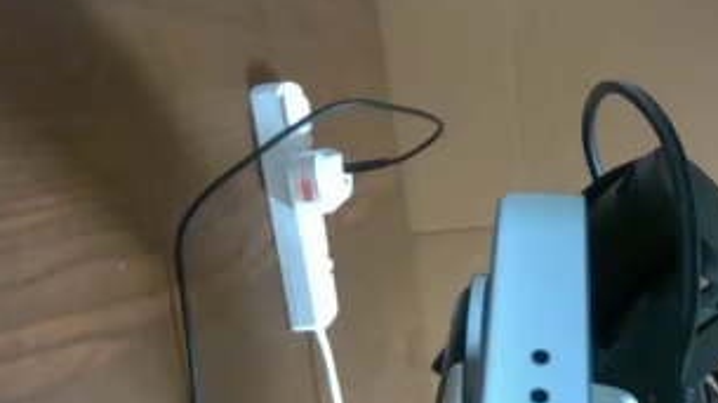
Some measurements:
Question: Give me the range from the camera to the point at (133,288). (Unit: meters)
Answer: Around 0.467 meters.

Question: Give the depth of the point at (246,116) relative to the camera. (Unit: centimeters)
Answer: I'd say 63.1 centimeters.

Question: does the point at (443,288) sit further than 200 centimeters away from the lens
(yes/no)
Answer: no

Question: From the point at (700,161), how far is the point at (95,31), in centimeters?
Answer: It's about 74.1 centimeters.

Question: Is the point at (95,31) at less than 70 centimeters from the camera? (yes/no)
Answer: yes

